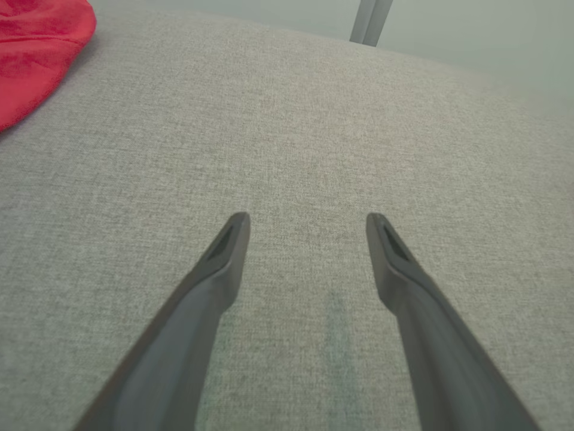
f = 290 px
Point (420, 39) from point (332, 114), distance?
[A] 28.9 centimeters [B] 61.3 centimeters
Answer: B
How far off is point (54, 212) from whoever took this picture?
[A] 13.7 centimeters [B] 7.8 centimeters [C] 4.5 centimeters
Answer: A
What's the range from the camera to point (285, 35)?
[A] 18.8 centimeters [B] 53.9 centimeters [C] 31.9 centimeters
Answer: C
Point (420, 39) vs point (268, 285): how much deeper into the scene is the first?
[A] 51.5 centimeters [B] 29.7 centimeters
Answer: A
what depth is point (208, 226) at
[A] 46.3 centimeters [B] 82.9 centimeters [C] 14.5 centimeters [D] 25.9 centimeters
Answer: C
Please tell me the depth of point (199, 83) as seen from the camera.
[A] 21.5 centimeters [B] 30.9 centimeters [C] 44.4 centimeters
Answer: A
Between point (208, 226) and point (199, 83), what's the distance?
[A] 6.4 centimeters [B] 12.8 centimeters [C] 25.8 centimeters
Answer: B
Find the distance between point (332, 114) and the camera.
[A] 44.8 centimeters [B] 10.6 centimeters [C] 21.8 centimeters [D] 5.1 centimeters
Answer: C
